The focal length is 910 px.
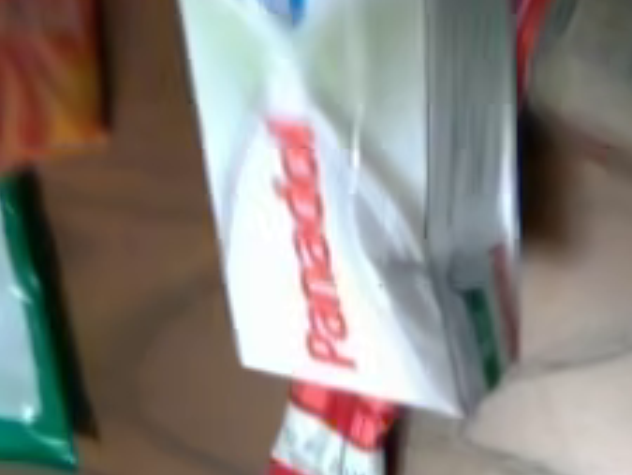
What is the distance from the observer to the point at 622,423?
0.195 meters

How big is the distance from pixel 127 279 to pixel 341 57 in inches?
4.86

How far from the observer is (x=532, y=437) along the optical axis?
0.670 ft

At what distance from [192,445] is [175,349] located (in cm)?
2.8

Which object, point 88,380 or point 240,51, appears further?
point 88,380

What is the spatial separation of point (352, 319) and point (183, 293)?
0.292 feet

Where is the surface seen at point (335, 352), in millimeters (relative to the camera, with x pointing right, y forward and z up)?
(4, 163, -21)

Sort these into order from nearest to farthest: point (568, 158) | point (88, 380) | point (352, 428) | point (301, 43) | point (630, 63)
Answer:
point (630, 63), point (301, 43), point (568, 158), point (352, 428), point (88, 380)

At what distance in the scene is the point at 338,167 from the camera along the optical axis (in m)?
0.144

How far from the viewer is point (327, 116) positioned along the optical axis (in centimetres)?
14.2

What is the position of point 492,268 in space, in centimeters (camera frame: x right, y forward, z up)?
(3.1, 16.1, -0.6)

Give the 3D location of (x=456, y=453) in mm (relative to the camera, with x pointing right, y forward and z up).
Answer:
(33, 213, -51)

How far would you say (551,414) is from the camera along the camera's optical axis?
201mm

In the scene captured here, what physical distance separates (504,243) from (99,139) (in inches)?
4.45

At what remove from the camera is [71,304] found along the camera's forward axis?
0.830ft

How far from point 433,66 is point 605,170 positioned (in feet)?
0.205

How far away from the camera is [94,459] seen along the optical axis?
265 millimetres

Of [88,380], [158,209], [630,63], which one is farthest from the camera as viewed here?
[88,380]

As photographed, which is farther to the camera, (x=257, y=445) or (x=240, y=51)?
(x=257, y=445)

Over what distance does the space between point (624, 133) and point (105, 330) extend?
0.168 meters

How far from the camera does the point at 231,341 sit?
9.18 inches

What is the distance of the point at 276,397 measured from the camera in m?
0.231
